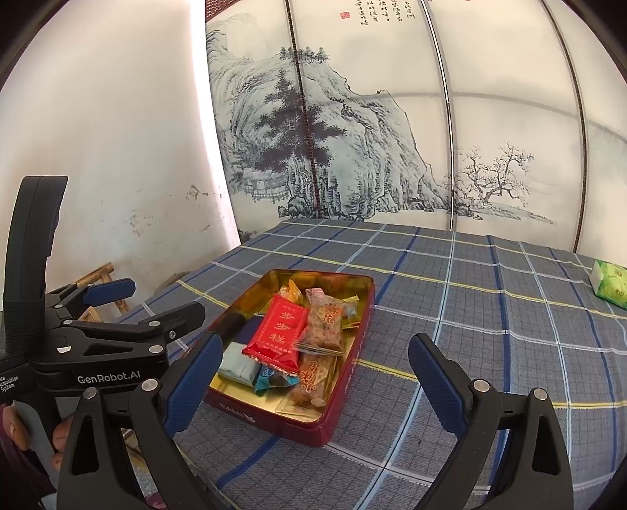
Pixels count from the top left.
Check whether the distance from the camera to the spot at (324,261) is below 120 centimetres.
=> yes
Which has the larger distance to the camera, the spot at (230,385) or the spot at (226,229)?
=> spot at (226,229)
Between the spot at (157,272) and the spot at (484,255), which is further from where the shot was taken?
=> spot at (157,272)
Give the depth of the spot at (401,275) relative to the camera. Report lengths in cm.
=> 43.2
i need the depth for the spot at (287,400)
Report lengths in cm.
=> 22.8
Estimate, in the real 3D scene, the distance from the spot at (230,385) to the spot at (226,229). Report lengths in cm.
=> 109.3
